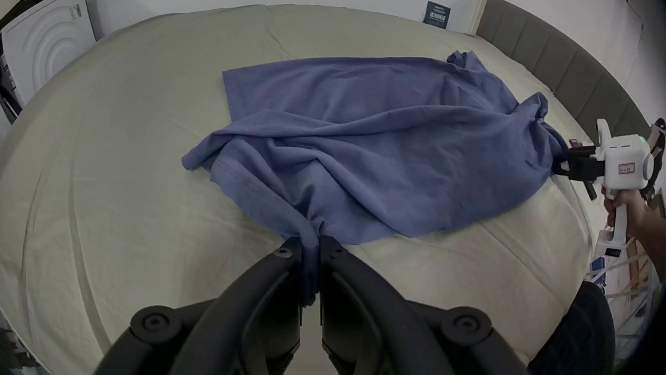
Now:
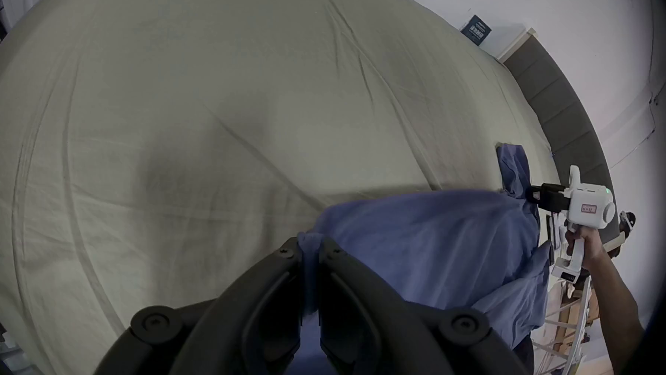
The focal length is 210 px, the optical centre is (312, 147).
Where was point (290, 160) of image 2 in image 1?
[213, 131]
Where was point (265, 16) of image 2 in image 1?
[210, 55]
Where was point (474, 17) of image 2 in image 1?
[429, 3]
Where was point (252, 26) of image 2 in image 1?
[200, 63]
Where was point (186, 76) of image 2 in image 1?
[152, 102]
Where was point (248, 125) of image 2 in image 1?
[187, 118]
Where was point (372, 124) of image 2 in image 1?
[291, 96]
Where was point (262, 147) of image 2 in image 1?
[195, 127]
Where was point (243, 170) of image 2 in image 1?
[180, 143]
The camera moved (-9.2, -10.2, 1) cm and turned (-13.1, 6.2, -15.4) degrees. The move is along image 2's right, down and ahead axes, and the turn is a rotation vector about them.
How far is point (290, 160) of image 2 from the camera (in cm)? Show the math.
Match in image 1: (213, 131)
Lens distortion: too large to triangulate
Depth by eye ≈ 17.2 cm
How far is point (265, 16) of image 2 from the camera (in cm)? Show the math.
Match in image 1: (210, 55)
Lens distortion: too large to triangulate
Depth by eye ≈ 25.3 cm
